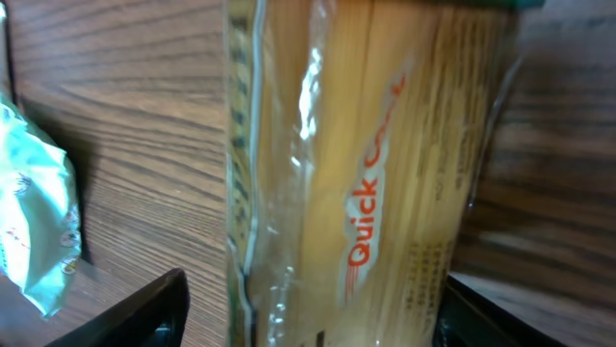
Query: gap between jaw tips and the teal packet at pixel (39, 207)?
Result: 17.6 cm.
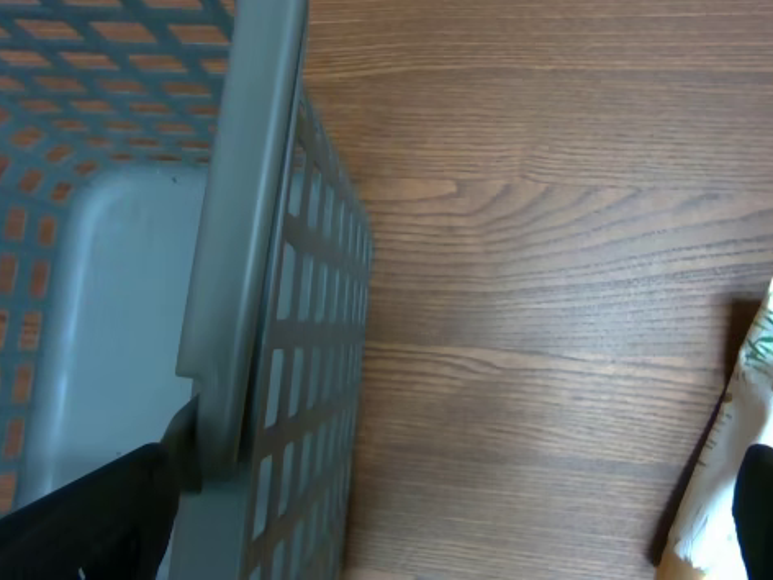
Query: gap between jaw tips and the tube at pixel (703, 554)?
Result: 30.5 cm.
